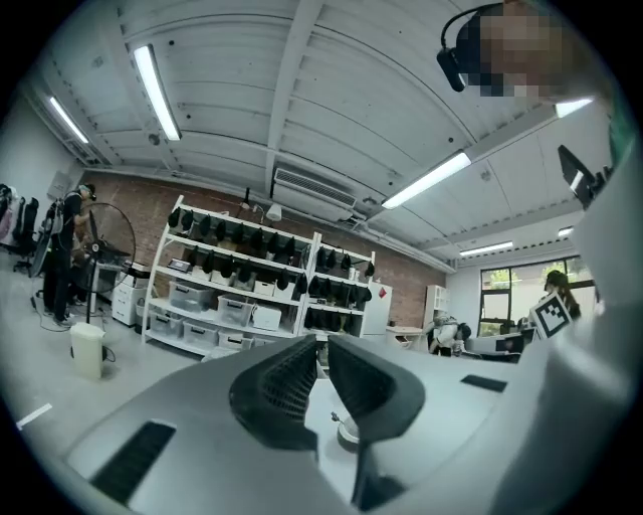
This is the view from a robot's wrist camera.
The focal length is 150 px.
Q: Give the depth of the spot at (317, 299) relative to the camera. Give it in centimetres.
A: Close to 234.2 cm.
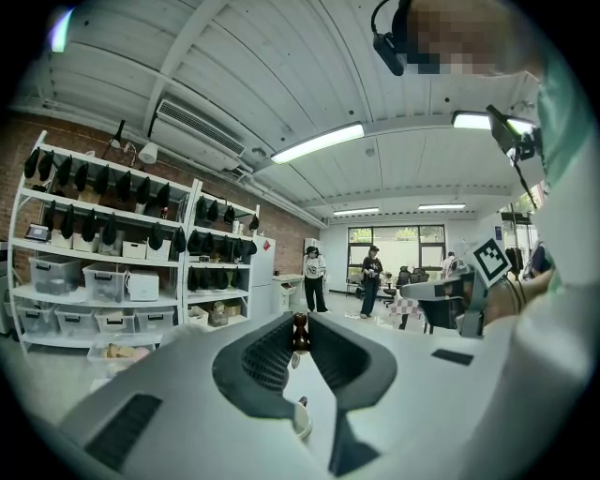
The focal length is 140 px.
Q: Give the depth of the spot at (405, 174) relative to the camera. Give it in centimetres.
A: Close to 242.0 cm.
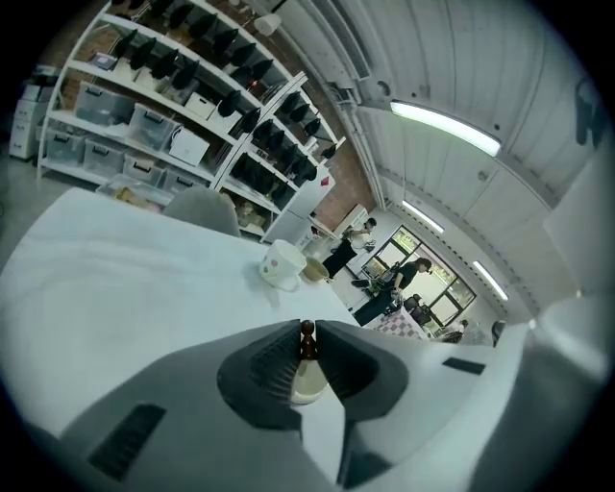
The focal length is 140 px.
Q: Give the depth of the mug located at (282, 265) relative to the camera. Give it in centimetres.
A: Close to 34.4 cm.
